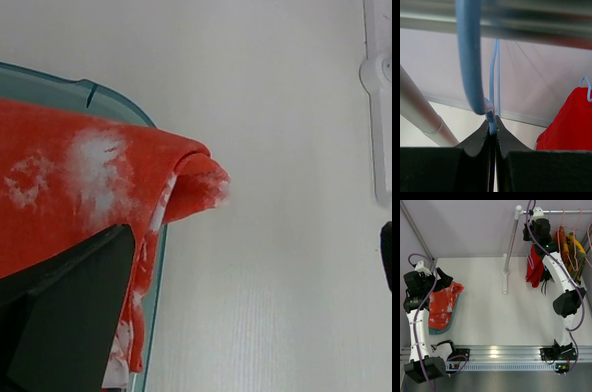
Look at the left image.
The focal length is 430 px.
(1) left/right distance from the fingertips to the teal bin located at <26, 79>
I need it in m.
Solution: 0.174 m to the left
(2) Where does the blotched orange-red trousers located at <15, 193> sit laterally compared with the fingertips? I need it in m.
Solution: 0.148 m to the left
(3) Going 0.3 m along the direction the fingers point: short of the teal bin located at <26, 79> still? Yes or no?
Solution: No
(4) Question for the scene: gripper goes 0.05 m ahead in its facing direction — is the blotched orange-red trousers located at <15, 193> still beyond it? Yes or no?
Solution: Yes
